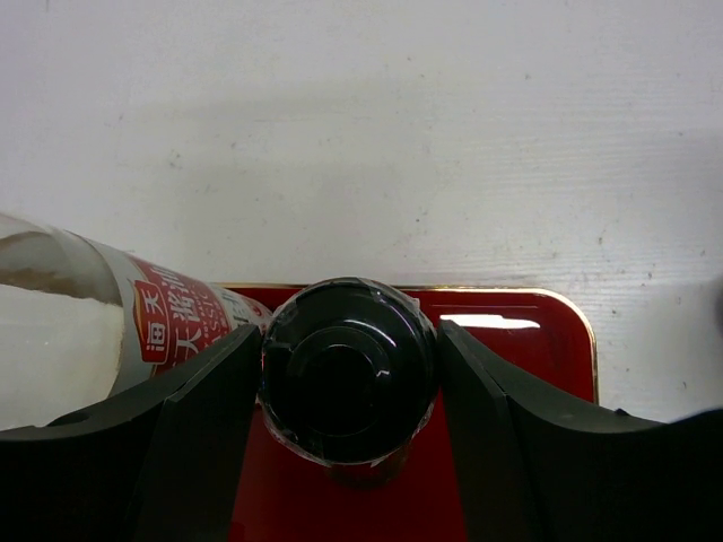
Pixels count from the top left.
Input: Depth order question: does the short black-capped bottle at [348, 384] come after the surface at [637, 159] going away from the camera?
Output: No.
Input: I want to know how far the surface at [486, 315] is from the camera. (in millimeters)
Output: 246
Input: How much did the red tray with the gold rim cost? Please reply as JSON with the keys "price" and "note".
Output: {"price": null, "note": "The photo doesn't show what the tray cost, so I can't tell."}
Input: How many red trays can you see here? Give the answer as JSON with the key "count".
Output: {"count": 1}
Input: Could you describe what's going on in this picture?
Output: Two black gripper fingers are on either side of a round, shiny black-topped object above a red tray with a gold rim. To the left is a whitish container with a red label bearing Chinese characters. They are on a pale, slightly speckled surface.
